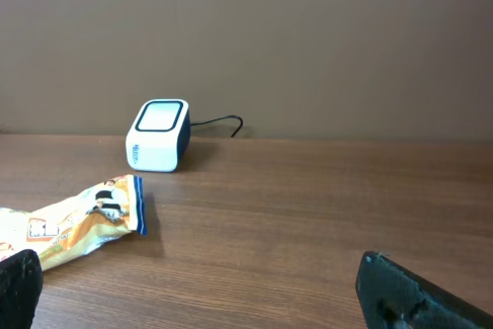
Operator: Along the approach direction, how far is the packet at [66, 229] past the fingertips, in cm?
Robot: Around 21.5 centimeters.
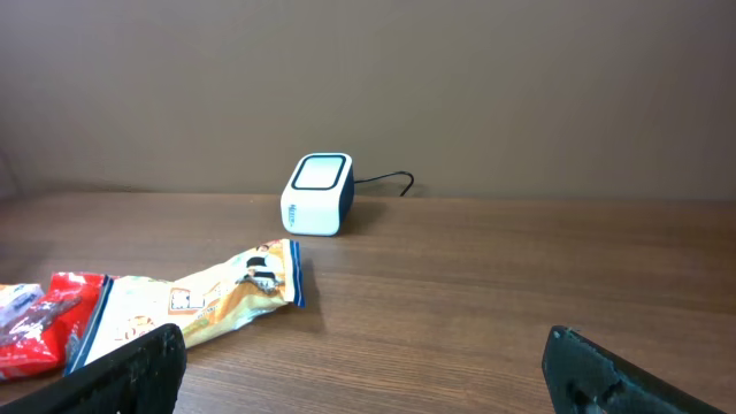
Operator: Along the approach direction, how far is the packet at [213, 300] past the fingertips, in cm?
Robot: Around 21.5 centimeters.
